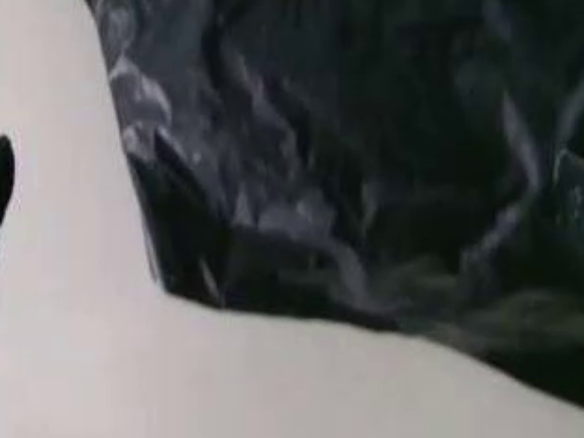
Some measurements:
Is pixel (252, 103) farther from the camera than pixel (77, 263), or is it the other way around?
[A] pixel (77, 263)
[B] pixel (252, 103)
A
how far pixel (13, 325) from pixel (224, 71)
[A] 28.1 cm
[B] 59.3 cm
A
how far is pixel (510, 332) from pixel (25, 107) in real life
[A] 26.1 cm
[B] 49.0 cm
[C] 92.2 cm
[D] 13.9 cm
A
Range to pixel (25, 107)?
[A] 92.8 cm
[B] 64.8 cm
[C] 45.2 cm
[D] 31.6 cm
D
Measure how much further back pixel (13, 325) is relative to pixel (581, 8).
[A] 36.1 cm
[B] 24.3 cm
B
Does pixel (510, 332) sit beyond the 40 cm mark from the camera?
[A] No
[B] Yes
A
What distance separates pixel (224, 71) from the camera?
[A] 11.7 cm
[B] 23.9 cm
B
Any idea how far pixel (252, 103) is from pixel (77, 263)?
[A] 19.2 cm
[B] 8.8 cm
[C] 41.7 cm
A
